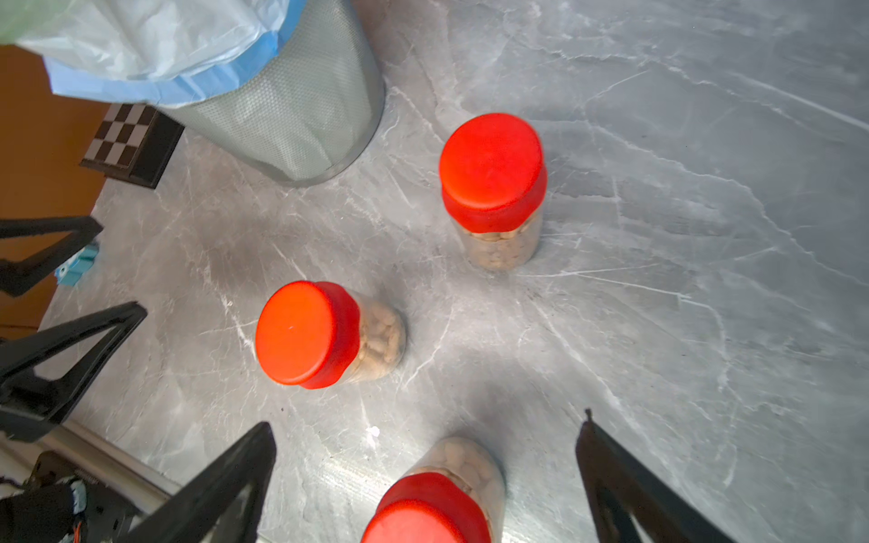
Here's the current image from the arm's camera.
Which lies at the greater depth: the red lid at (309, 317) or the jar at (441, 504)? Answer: The red lid
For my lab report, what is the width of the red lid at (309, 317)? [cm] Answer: Around 7.2 cm
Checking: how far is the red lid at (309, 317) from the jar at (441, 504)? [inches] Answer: Around 5.0 in
